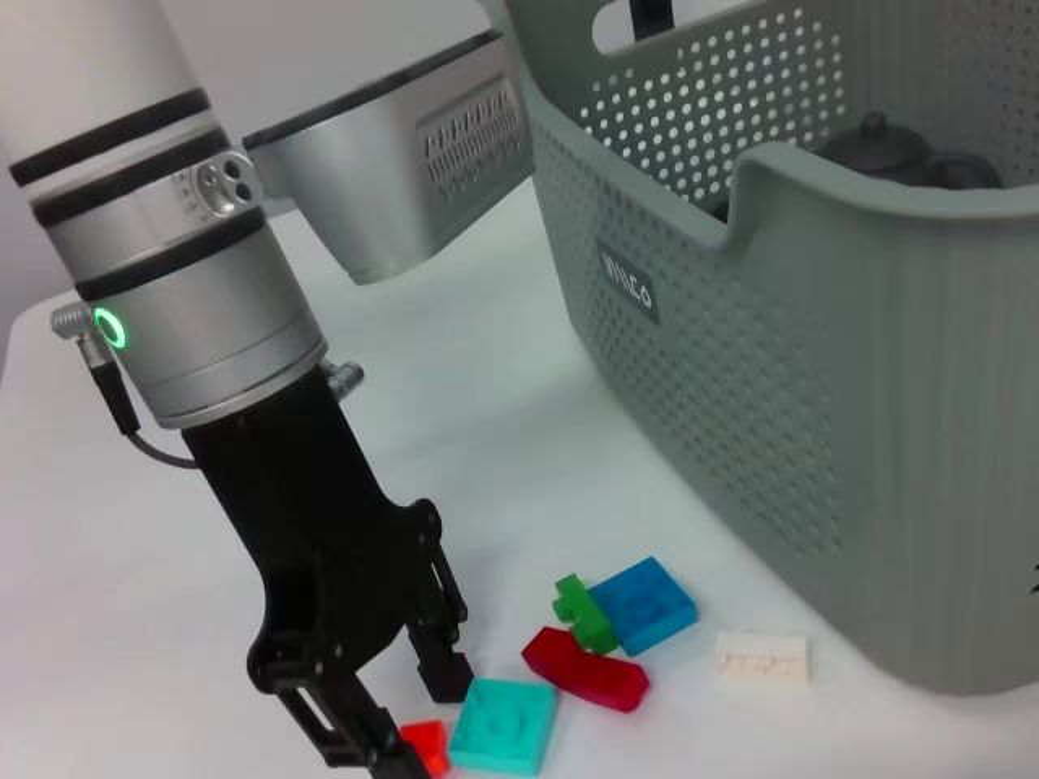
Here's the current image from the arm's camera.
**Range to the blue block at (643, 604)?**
The camera is 14.8 in from the blue block at (643, 604).

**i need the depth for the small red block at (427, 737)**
I'd estimate 13.8 in.

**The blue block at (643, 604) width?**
Approximately 1.2 in.

